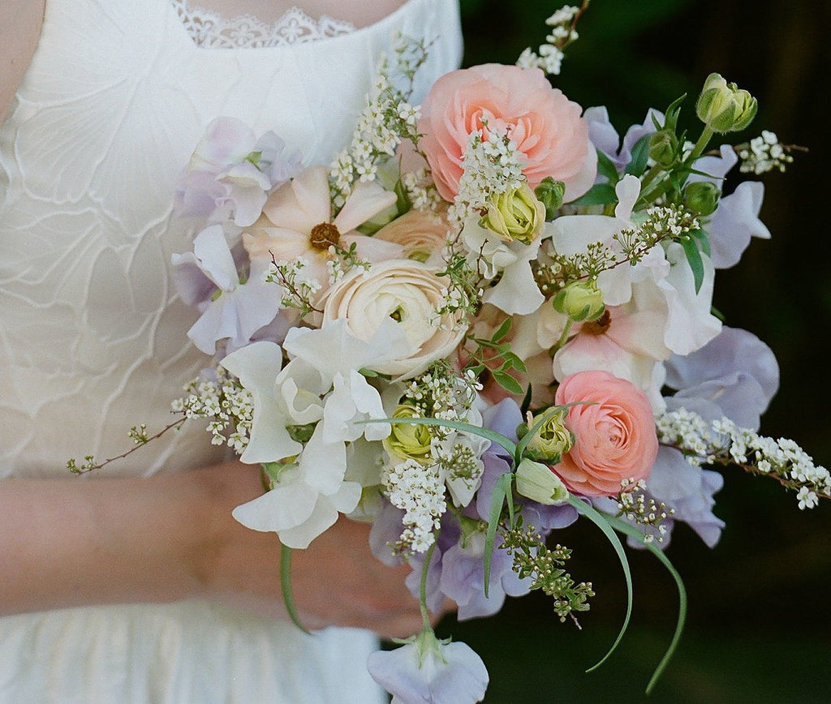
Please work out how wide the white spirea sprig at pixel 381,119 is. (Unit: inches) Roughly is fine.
1 inch
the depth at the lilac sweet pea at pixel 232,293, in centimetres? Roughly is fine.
56 centimetres
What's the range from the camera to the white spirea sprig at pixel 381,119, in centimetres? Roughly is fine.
56 centimetres
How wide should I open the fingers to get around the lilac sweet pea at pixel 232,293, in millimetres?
39 millimetres
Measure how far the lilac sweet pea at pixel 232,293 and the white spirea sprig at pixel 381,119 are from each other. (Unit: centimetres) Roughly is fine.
9 centimetres
